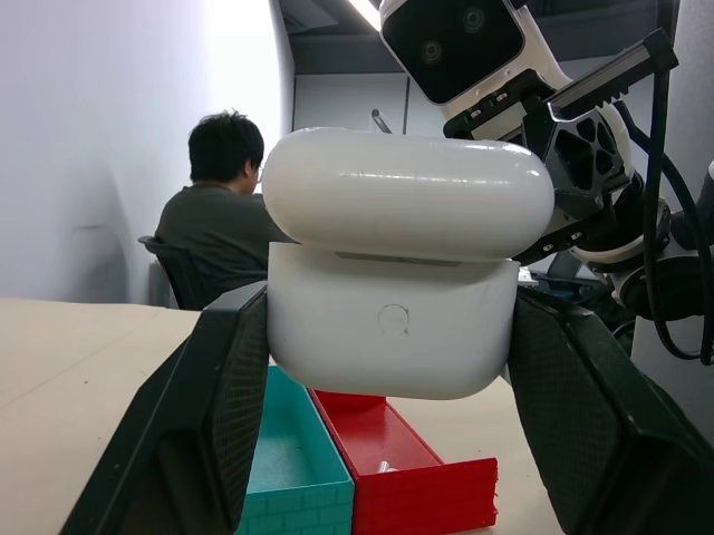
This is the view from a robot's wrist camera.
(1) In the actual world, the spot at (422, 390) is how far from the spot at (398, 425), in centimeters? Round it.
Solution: 28 cm
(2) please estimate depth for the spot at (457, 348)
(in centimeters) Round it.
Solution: 9 cm
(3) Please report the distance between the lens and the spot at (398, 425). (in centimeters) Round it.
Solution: 35 cm
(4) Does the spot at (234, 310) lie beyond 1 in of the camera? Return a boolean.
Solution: True
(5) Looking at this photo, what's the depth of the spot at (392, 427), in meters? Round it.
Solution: 0.35 m
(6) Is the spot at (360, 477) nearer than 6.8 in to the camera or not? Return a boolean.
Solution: False
